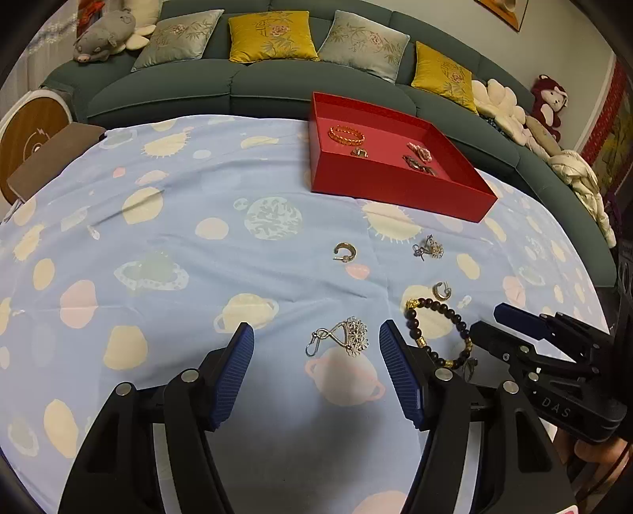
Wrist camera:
Question: What's the depth to the silver flower drop earring at (343, 337)? Round it.
Answer: ~16 centimeters

Question: Which has the larger depth value, pixel (165, 377) or pixel (503, 136)?
Answer: Pixel (503, 136)

Question: Give me the range from the camera to pixel (186, 405). Round it.
Answer: ~6 centimeters

Question: In this picture, how far from the camera is pixel (391, 269)? Round it.
Answer: ~20 centimeters

